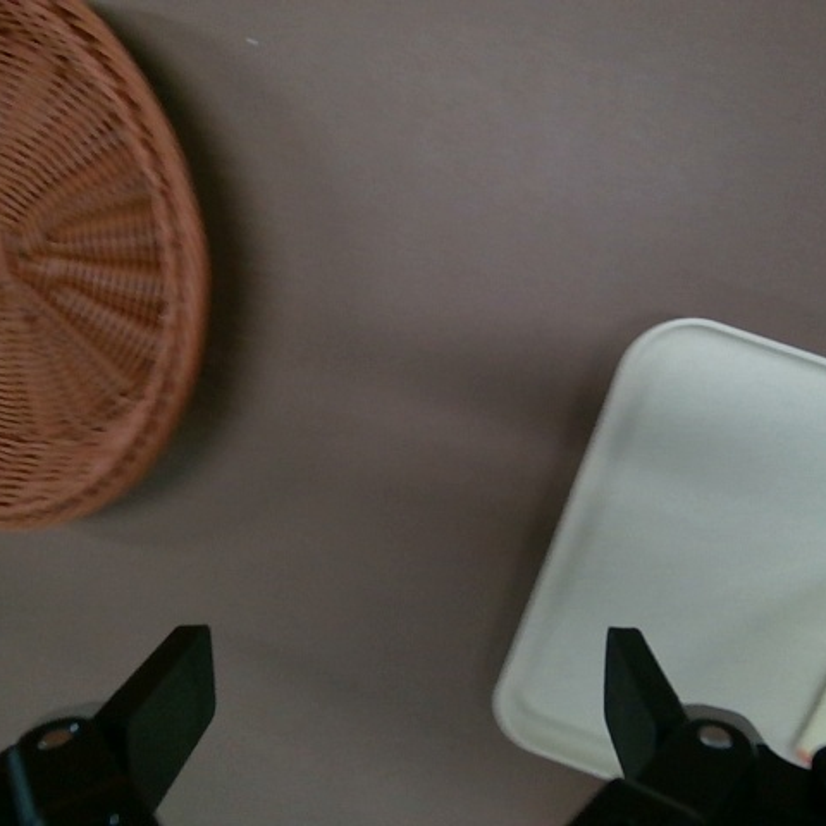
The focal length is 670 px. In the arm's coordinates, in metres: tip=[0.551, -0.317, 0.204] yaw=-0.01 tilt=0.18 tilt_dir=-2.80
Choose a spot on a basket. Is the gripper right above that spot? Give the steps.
Basket: pixel (59, 250)
Going straight down, the gripper lands at: (503, 435)
Gap right in the picture ≈ -0.236 m
Gap up in the picture ≈ 0.099 m
Picture right, in the arm's axes = (cos(yaw), sin(yaw)) = (cos(-0.01), sin(-0.01)) = (1.000, -0.010)
Picture up, in the arm's axes = (-sin(yaw), cos(yaw)) = (0.010, 1.000)
Move = gap right * picture right + gap up * picture up = -0.236 * (1.000, -0.010) + 0.099 * (0.010, 1.000) = (-0.235, 0.101) m
Target = tip + move = (0.551, -0.317) + (-0.235, 0.101) = (0.316, -0.216) m
Distance to move = sqrt((-0.235)^2 + 0.101^2) = 0.256 m
Lined up (within 0.02 m)? 0.256 >= 0.02, so no
